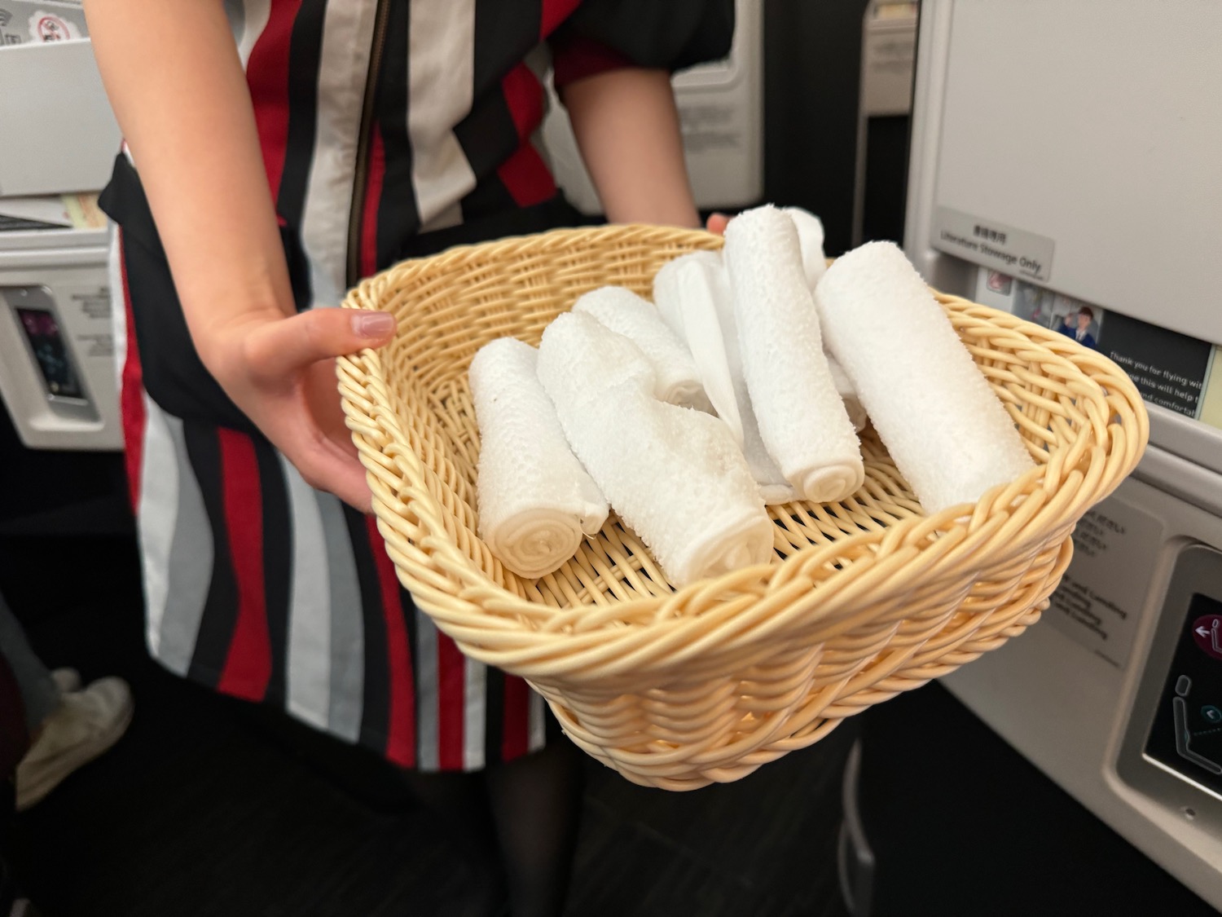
The image puts the spot at (622, 12) at a depth of 679 millimeters.
In this image, the depth of the rolled white towel seen at (789, 359) is roughly 485 millimeters.
Relative to the camera, the spot at (1053, 21) sits at a depth of 488 millimeters.
The 3D distance between the spot at (939, 110) and the spot at (1128, 268) comes to 145 millimeters.
In the real scene, the rolled white towel seen at (789, 359) and the spot at (1053, 21) are separated by 196 millimeters, point to point.
Measured from the camera, the spot at (939, 110) is 573 millimeters away.
The spot at (1128, 268) is at a depth of 486 millimeters.
